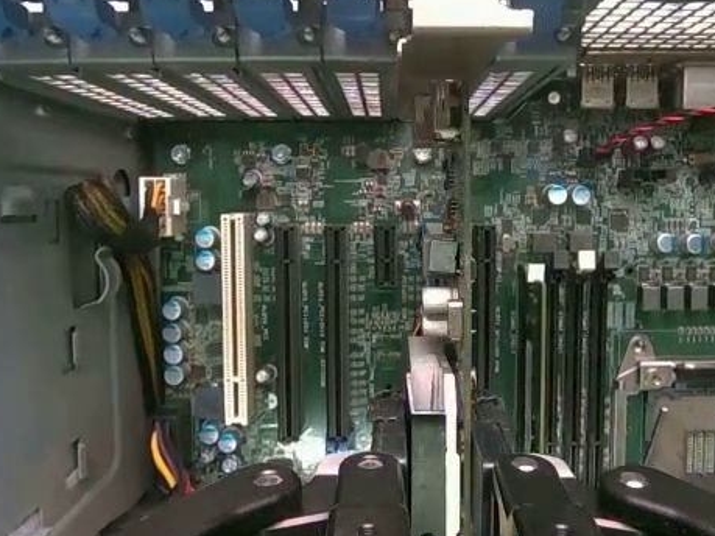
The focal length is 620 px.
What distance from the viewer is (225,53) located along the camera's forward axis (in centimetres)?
14.9

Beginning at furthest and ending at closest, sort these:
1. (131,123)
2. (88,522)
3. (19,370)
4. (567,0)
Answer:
(131,123) → (88,522) → (19,370) → (567,0)

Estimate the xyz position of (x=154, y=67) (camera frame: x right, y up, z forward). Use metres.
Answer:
(-0.051, 0.051, 0.155)

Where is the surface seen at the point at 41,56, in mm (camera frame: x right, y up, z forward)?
(-77, 52, 152)

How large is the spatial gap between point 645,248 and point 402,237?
10.4 cm

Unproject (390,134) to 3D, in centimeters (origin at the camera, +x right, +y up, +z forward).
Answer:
(1.4, 5.6, 25.5)

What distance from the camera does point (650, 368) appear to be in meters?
0.255

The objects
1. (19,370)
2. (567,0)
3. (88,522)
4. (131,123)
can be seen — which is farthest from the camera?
(131,123)

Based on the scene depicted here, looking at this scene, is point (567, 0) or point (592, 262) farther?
point (592, 262)

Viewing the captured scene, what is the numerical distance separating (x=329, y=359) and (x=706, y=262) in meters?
0.166

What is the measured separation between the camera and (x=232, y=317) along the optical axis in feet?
0.832

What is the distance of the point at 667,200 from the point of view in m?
0.250

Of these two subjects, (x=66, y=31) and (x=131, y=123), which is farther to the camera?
(x=131, y=123)

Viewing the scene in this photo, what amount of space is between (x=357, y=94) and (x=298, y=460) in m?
0.158

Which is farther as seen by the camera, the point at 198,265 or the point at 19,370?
the point at 198,265

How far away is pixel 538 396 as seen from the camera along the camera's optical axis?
0.258 metres

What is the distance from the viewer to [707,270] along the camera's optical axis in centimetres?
25.2

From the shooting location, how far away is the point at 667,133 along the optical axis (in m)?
0.244

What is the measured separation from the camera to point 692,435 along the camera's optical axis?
10.16 inches

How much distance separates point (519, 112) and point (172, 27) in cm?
15.6

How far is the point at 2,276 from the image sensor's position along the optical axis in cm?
18.1

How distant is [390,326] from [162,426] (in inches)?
3.88

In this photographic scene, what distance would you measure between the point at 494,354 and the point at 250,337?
103 mm
